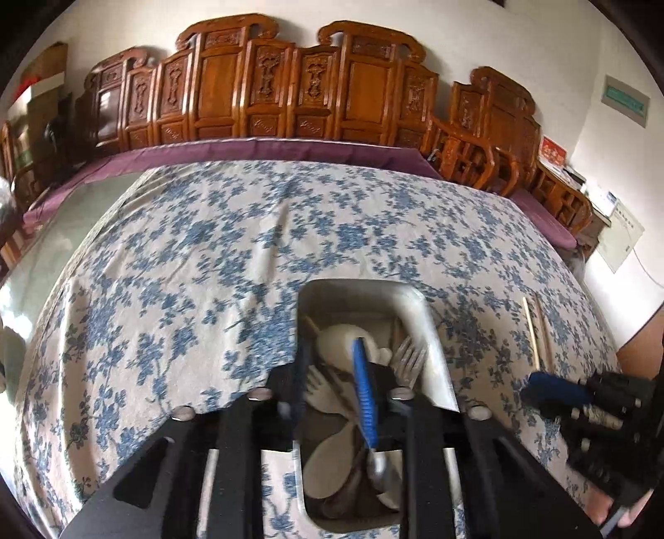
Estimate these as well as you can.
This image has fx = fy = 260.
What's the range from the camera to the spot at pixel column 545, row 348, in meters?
around 0.274 meters
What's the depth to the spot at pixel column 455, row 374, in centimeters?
around 24.2 centimeters
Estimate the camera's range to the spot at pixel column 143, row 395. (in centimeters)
around 17.8 centimeters
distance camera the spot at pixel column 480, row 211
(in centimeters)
around 52.6 centimeters
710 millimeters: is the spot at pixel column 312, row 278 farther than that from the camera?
no
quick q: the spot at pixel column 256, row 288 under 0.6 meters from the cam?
yes
